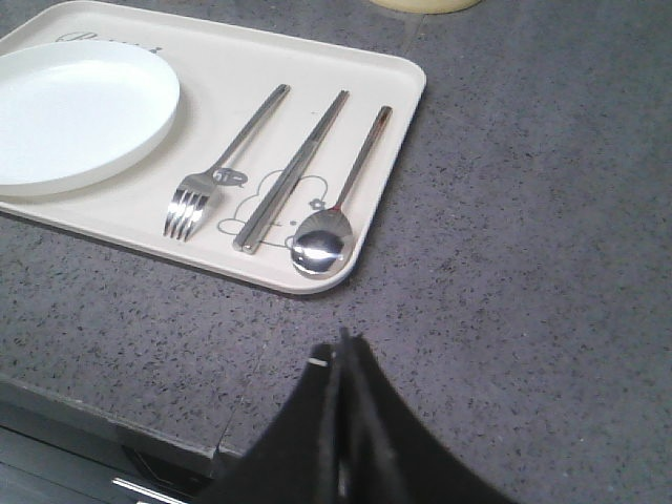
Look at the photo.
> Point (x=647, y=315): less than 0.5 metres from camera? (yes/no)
Yes.
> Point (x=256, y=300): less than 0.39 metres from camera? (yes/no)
Yes.
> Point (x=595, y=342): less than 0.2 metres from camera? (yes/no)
No.
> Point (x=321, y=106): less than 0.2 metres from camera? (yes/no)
No.
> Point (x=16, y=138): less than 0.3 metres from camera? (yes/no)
No.
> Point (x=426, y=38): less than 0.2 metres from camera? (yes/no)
No.
